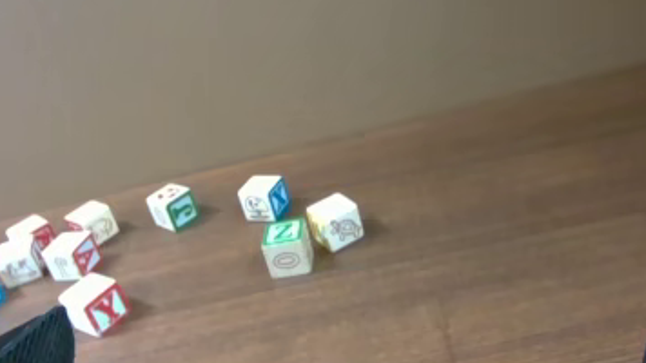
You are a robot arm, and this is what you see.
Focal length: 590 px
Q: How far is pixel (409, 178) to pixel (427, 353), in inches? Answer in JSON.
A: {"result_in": 8.2}
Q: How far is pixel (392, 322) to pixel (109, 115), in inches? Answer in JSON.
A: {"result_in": 15.6}
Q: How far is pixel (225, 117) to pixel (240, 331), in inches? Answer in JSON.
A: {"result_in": 11.2}
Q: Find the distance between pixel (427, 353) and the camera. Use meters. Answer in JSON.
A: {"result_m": 0.347}
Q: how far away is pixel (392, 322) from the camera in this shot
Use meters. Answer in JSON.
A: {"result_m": 0.375}
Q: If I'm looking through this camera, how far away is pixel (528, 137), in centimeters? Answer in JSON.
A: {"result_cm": 53.8}
